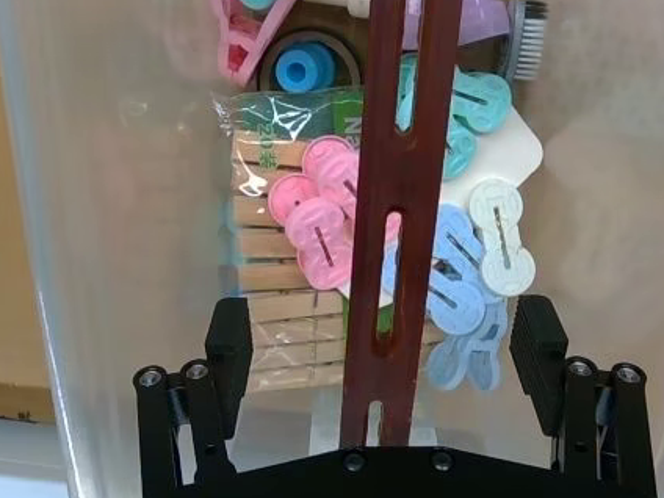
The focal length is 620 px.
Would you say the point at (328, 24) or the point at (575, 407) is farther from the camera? point at (328, 24)
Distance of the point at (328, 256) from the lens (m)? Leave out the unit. 0.290
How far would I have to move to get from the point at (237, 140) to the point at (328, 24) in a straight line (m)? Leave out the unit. 0.070
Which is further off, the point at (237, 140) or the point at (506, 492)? point at (237, 140)
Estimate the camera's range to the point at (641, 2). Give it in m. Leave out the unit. 0.275
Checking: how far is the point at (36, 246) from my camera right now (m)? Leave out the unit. 0.185
